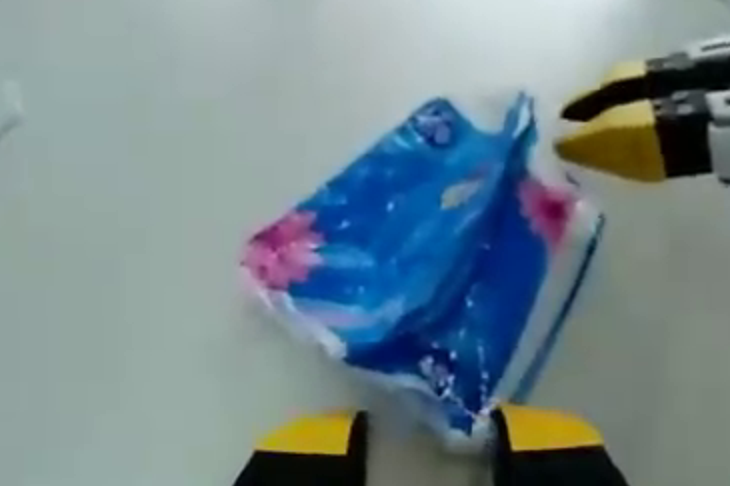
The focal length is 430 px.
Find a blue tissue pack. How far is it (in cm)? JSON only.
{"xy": [431, 267], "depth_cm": 14.0}
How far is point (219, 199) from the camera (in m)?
0.167
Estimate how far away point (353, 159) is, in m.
0.193
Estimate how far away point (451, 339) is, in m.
0.141
